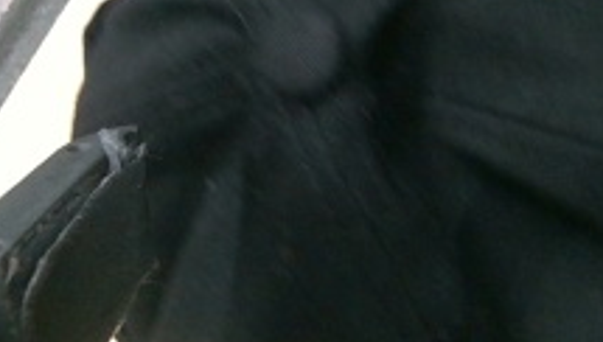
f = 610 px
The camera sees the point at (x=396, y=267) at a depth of 135mm.
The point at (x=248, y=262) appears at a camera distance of 140mm.
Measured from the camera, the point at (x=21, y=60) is 1364mm away.
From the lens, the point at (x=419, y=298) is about 135mm away.
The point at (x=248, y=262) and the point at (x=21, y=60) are 1395mm apart.
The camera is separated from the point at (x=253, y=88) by 138mm.
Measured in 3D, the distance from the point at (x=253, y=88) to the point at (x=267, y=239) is 34mm.
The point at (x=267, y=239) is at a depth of 139mm.
